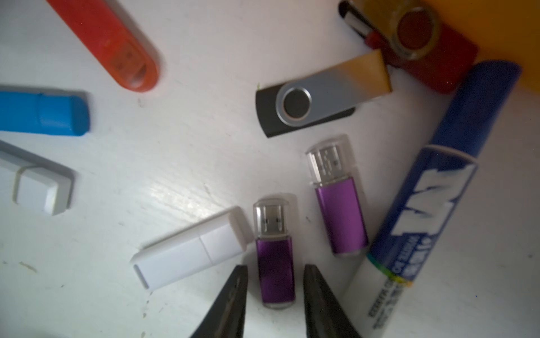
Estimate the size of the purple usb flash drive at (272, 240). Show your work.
True size ≈ 5.2 cm
Edge pixels: (269, 198), (279, 308)
Apparent size = sqrt((279 - 269)^2 + (308 - 198)^2) = 110 px
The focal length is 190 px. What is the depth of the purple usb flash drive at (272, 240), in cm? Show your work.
Distance from the camera = focal length * true size / apparent size = 190 * 5.2 / 110 = 9.0 cm
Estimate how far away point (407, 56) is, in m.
0.07
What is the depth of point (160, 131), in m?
0.09
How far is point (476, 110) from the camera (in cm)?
7.2
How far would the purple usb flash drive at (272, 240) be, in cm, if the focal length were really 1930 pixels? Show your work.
Distance from the camera = focal length * true size / apparent size = 1930 * 5.2 / 110 = 91.2 cm
